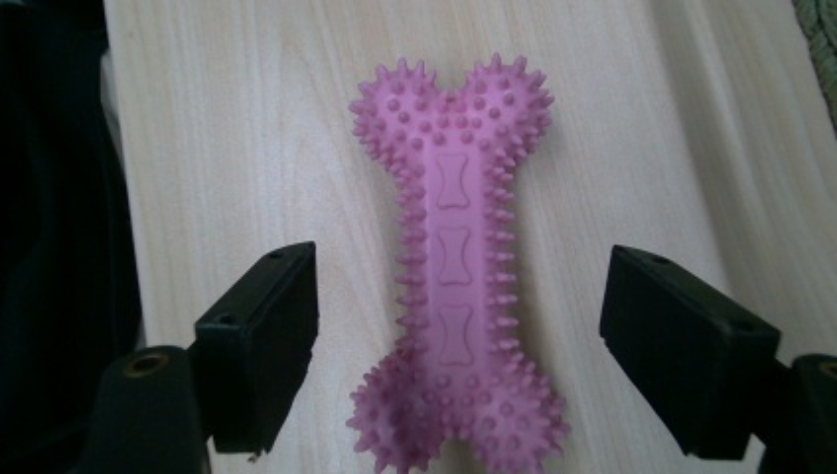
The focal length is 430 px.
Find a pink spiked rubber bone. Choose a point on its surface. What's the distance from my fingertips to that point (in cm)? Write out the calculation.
Where the fingertips would meet: pixel (451, 261), depth ~ 11.2 cm
Pink spiked rubber bone: pixel (456, 386), depth ~ 11.0 cm
Forward = object depth - fingertip depth = 11.0 - 11.2 = -0.2 cm
Right of the fingertips ~ 0.1 cm
Down from the fingertips ~ 3.2 cm
Total distance = sqrt(forward**2 + right**2 + down**2) = sqrt((-0.2)**2 + 0.1**2 + 3.2**2) = 3.2 cm
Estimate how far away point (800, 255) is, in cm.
13.2
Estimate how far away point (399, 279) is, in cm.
12.1
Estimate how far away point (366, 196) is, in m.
0.15
